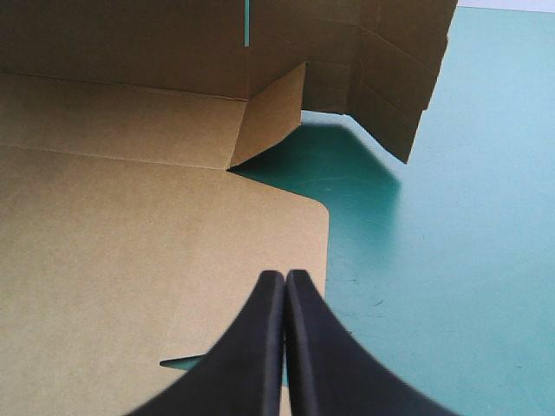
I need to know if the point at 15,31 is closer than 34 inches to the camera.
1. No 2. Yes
2

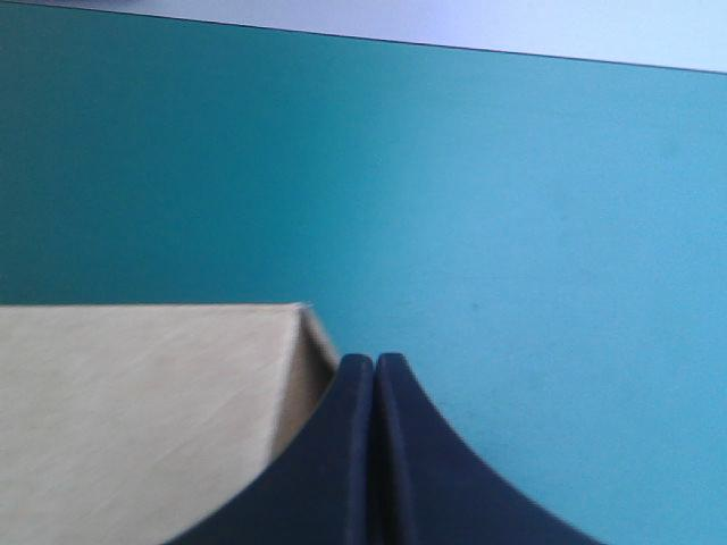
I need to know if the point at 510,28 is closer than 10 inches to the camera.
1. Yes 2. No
2

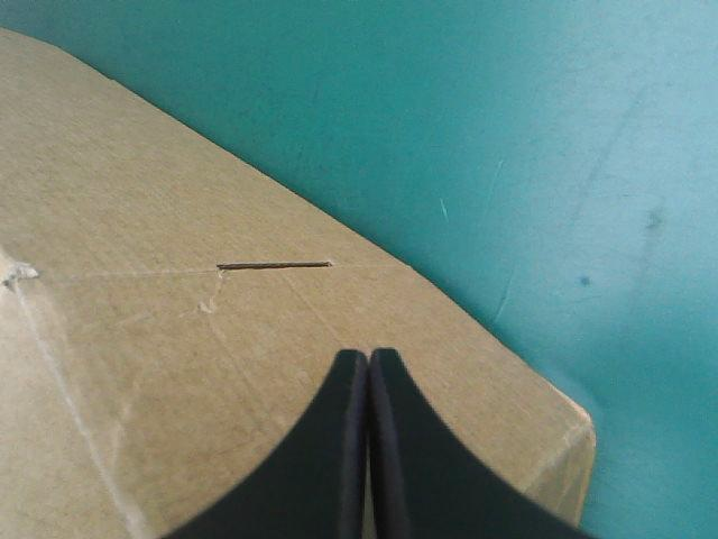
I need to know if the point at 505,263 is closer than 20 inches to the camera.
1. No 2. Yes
2

